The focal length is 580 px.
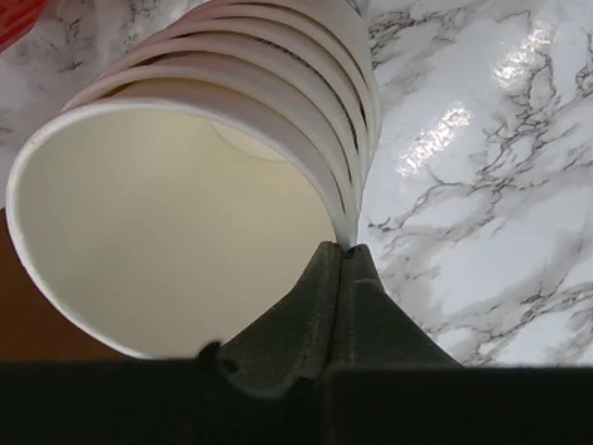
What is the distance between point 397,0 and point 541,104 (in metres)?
0.10

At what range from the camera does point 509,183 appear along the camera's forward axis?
1.118 ft

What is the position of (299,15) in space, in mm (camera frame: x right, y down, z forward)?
(1, -72, 198)

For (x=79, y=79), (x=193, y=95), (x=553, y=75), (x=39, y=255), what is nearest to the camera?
(x=193, y=95)

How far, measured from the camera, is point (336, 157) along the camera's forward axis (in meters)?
0.15

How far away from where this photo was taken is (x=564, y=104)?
1.013 feet

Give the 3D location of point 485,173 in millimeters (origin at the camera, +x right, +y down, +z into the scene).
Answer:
(114, -29, 340)

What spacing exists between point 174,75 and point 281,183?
0.269 ft

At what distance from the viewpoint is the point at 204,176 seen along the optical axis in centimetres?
21.7

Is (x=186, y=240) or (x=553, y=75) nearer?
(x=186, y=240)

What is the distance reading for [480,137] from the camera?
1.076 ft

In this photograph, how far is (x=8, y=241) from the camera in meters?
0.30

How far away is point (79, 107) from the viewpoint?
138mm

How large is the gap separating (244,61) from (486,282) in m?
0.28

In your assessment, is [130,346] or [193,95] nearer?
[193,95]

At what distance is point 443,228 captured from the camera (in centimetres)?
36.5

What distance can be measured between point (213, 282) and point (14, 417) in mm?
167

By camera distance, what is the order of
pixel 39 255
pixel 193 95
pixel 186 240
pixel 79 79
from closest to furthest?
pixel 193 95 → pixel 39 255 → pixel 186 240 → pixel 79 79

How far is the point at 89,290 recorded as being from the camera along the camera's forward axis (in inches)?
7.17

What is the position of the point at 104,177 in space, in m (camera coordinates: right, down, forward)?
(-0.057, -0.014, 0.183)

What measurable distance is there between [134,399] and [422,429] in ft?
0.05

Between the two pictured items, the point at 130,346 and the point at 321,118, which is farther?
the point at 130,346

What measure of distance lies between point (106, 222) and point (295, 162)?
79 millimetres
